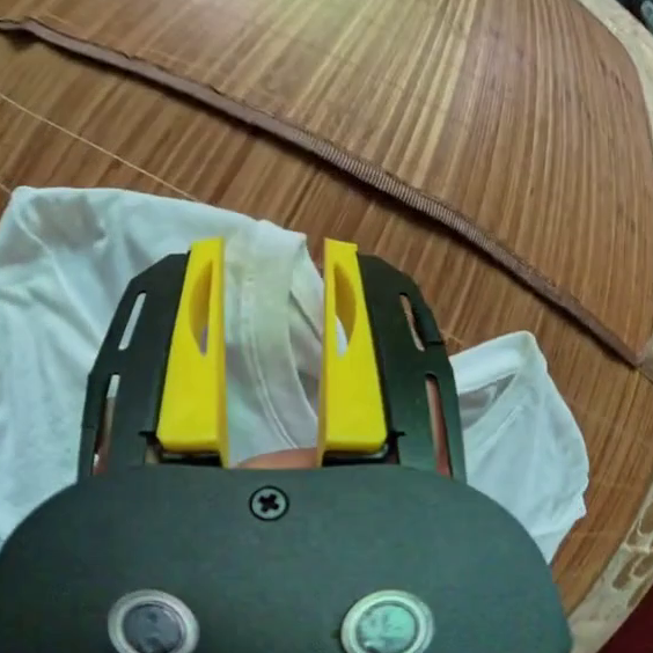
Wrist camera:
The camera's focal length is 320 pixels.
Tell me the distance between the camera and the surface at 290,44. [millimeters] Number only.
210
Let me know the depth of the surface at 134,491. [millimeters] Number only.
49
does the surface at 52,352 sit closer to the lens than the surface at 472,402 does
yep
